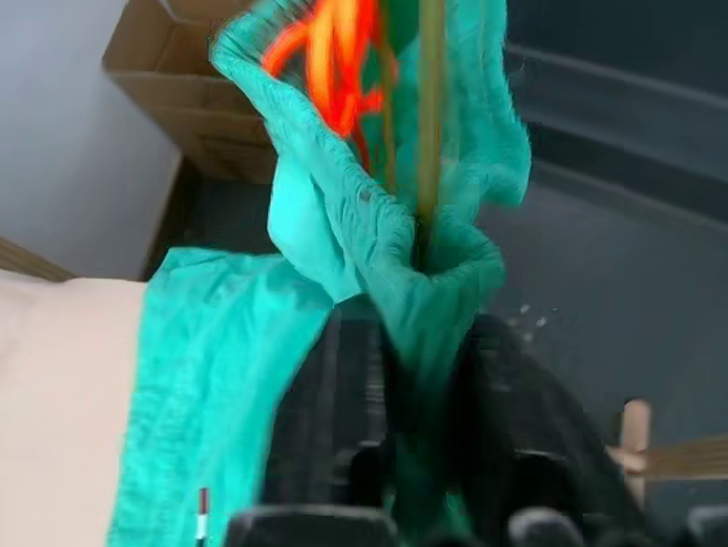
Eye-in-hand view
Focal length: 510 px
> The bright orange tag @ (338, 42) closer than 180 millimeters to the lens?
Yes
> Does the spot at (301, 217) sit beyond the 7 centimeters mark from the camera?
Yes
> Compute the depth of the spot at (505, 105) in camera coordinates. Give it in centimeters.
11.5 centimeters
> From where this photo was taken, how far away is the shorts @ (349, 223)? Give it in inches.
3.6 inches
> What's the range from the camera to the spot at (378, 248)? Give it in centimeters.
8.1 centimeters
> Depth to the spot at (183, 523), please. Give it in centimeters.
26.4 centimeters
